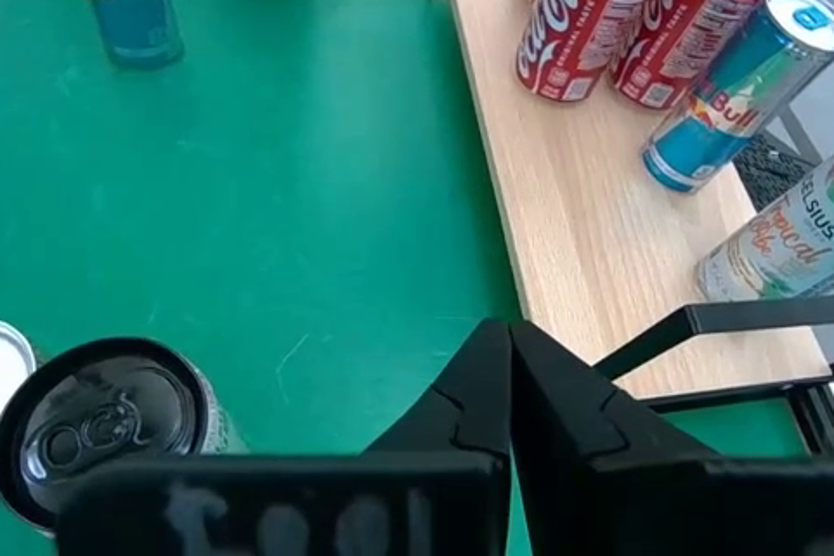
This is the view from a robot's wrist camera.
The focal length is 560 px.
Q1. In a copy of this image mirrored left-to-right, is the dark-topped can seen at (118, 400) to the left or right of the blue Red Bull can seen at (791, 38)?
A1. right

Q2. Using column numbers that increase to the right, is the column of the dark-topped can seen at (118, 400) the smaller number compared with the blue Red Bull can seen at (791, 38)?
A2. yes

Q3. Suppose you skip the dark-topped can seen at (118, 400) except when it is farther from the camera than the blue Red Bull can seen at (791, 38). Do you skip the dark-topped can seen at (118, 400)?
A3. yes

